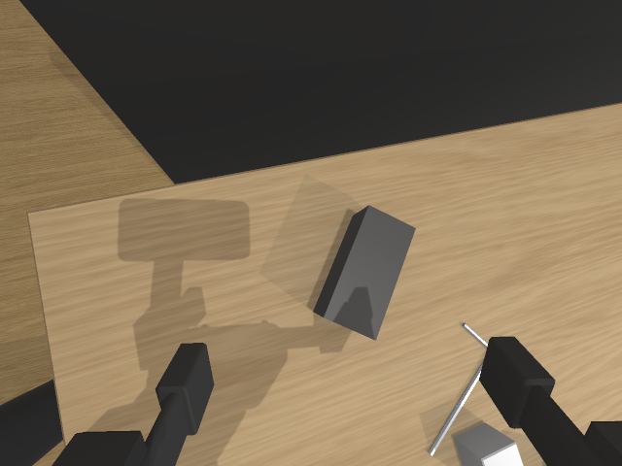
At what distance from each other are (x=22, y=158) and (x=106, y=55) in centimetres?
69.9

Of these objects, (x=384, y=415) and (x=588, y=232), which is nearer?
(x=384, y=415)

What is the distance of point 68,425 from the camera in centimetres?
16.1

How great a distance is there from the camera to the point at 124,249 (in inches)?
7.09

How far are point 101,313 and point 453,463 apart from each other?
24.7 centimetres

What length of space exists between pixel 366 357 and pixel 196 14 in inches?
13.86

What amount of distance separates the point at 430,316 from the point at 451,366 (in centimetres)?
3.7

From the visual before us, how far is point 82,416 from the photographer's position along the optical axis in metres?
0.163

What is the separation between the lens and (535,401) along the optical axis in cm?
7.1

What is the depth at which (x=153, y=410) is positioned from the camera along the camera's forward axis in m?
0.170

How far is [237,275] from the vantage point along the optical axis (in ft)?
0.624

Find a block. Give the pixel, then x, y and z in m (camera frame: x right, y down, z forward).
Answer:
(365, 272), at (0.033, 0.023, 0.174)

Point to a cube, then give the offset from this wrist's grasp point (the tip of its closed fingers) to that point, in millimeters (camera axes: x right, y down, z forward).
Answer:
(487, 448), offset (99, 95, 93)

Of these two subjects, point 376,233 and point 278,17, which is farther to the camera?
point 278,17

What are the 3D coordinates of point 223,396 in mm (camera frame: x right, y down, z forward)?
(-54, 100, 178)

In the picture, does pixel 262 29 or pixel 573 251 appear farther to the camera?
pixel 262 29

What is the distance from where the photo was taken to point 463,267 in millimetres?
222

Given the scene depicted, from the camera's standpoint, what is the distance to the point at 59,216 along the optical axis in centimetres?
17.6

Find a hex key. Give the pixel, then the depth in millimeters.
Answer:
(463,397), 203 millimeters

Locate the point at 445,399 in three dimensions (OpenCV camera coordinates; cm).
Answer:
(9.4, 11.6, 20.3)
